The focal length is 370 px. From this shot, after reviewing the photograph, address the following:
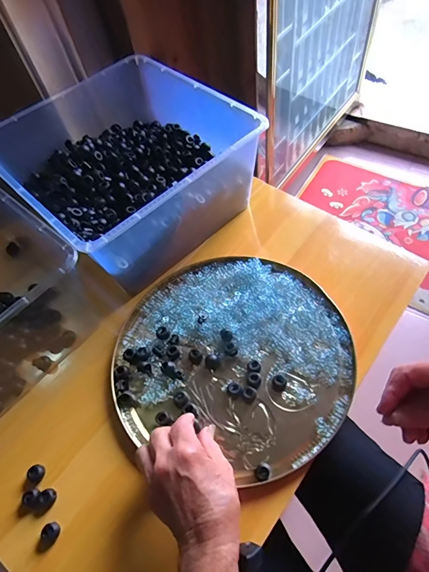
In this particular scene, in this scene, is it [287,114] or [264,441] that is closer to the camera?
[264,441]

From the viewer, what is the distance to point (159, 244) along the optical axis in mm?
508

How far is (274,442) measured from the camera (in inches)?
15.91

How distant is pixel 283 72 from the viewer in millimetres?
861

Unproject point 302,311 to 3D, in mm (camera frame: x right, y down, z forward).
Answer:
(118, 35, 479)

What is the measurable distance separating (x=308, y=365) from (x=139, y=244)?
0.864 ft

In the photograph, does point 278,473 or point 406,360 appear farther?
point 406,360

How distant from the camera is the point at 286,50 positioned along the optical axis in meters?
0.829

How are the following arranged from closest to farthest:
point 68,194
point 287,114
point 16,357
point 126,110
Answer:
point 16,357
point 68,194
point 126,110
point 287,114

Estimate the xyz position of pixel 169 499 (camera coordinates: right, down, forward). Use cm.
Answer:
(-3.9, 18.7, 31.7)

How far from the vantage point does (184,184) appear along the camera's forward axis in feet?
1.483

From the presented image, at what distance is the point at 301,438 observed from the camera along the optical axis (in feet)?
1.321

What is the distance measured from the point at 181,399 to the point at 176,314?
4.53 inches

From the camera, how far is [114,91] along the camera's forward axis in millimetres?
662

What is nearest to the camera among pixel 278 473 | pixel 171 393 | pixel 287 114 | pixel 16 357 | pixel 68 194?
pixel 278 473

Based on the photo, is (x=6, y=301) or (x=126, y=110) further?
(x=126, y=110)

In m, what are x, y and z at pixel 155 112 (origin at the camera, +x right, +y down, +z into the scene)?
(-0.101, -0.303, 0.672)

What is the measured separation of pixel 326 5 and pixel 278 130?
304 mm

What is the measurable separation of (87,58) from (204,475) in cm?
65.0

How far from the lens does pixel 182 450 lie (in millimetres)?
326

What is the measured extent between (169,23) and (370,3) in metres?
0.831

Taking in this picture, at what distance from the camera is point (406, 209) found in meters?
1.216

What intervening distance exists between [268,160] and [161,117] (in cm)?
42.8
